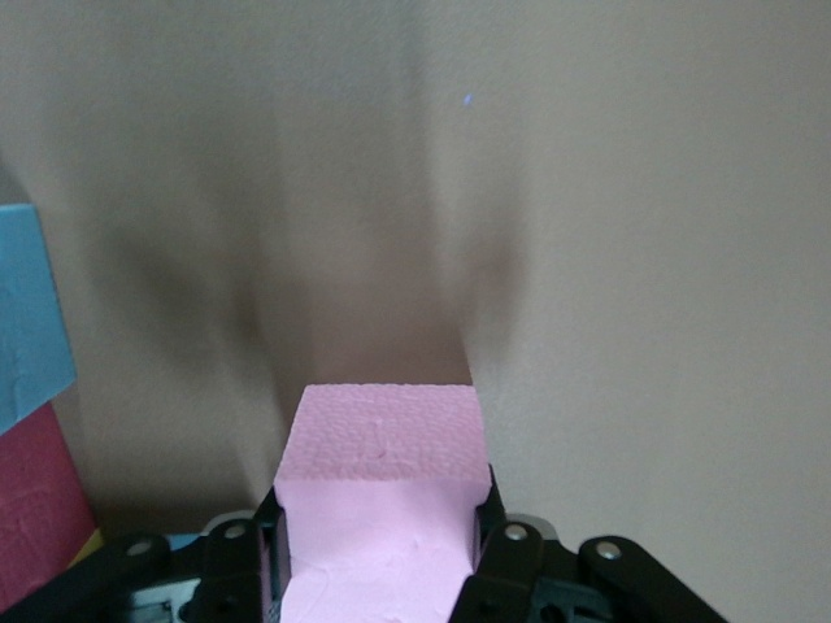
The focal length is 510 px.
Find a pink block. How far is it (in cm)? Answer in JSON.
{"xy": [382, 480], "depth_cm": 12.5}
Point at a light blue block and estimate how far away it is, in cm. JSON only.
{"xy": [35, 357], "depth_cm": 15.2}
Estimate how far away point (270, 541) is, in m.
0.120
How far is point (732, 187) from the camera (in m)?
0.164
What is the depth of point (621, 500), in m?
0.200
